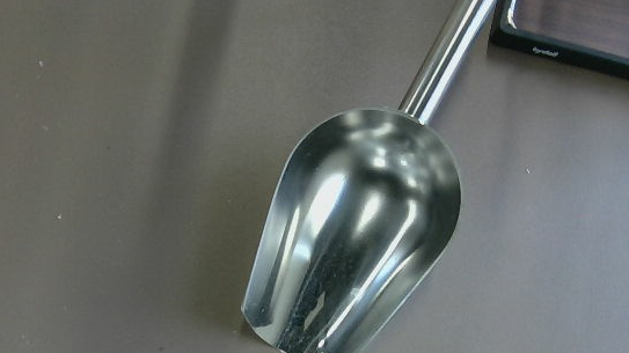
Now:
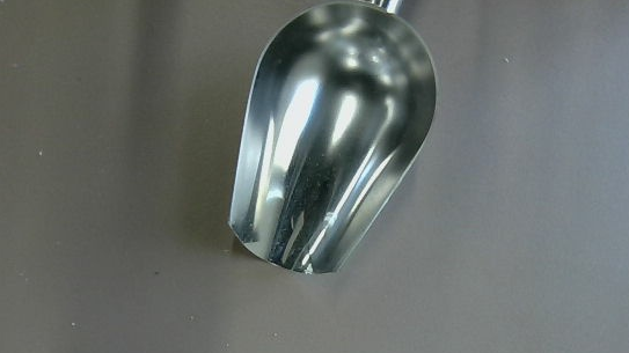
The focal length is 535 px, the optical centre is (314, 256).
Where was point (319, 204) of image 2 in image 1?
[333, 295]
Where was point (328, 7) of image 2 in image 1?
[362, 111]
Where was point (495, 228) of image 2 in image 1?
[506, 334]
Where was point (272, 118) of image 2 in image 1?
[298, 206]
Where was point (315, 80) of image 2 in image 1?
[343, 175]
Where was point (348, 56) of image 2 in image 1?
[376, 156]
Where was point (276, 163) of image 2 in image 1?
[296, 250]
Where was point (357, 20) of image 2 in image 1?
[388, 124]
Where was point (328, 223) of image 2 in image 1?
[341, 315]
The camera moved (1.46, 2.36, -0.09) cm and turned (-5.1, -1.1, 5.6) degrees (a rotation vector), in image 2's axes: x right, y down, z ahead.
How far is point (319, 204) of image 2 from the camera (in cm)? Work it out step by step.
Match in image 1: (333, 295)
Lens distortion: small
With the camera's turn undone = (333, 295) rotated by (5.1, 1.1, -5.6) degrees = (345, 245)
Shift in y = 245 - 204 = 41 px
Pixels from centre = 245 - 256 = -11 px
Depth = (focal length * move down - pixels from centre * move ahead) / shift = (535 * 2.36 - (-11) * (-0.09)) / 41 = (1262.6 - 0.99) / 41 = 1261.61 / 41 = 30.8 cm
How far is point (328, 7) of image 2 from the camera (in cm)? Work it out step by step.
Match in image 1: (362, 111)
Lens distortion: small
With the camera's turn undone = (362, 111) rotated by (5.1, 1.1, -5.6) degrees = (357, 54)
Shift in y = 54 - 7 = 47 px
Pixels from centre = 54 - 256 = -202 px
Depth = (focal length * move down - pixels from centre * move ahead) / shift = (535 * 2.36 - (-202) * (-0.09)) / 47 = (1262.6 - 18.18) / 47 = 1244.42 / 47 = 26.5 cm
